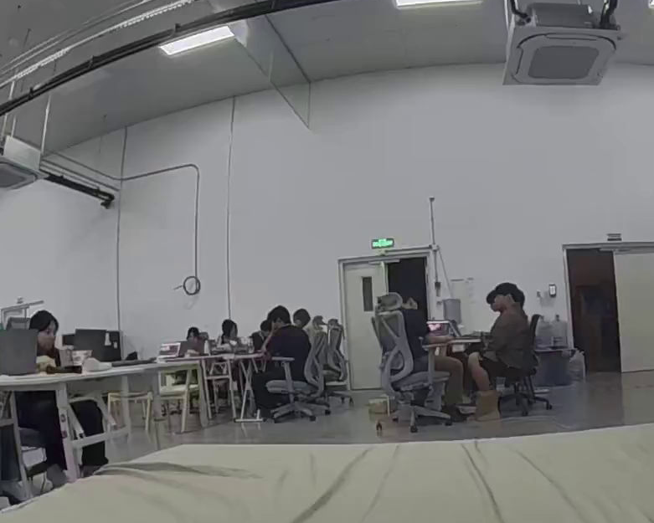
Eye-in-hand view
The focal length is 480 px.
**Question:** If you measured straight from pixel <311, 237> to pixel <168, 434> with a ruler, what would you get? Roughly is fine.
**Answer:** 410 cm.

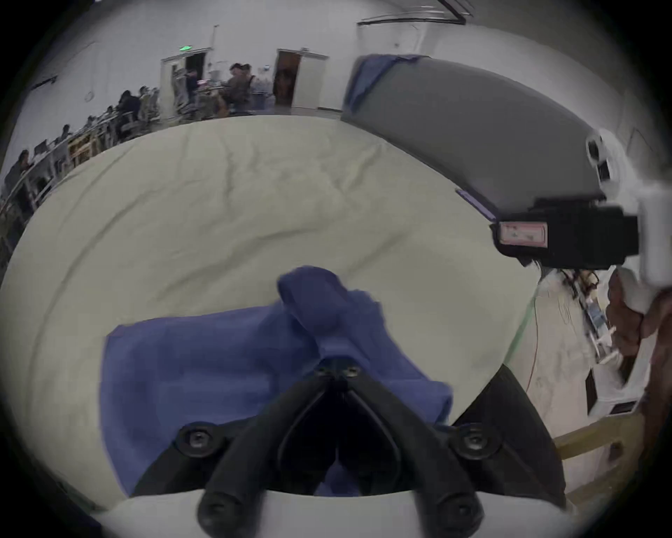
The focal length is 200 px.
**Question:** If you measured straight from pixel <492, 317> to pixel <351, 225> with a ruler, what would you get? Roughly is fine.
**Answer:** 27 cm.

